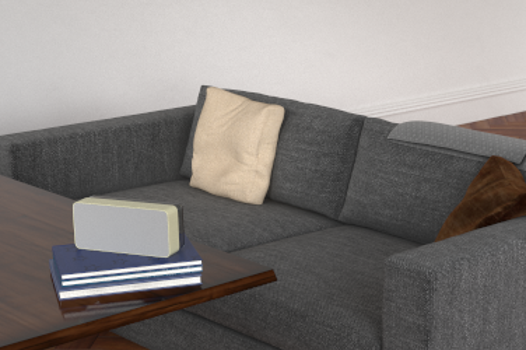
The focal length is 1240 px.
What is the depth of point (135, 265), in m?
3.163
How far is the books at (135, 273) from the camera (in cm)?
317.6
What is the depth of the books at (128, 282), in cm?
316.7
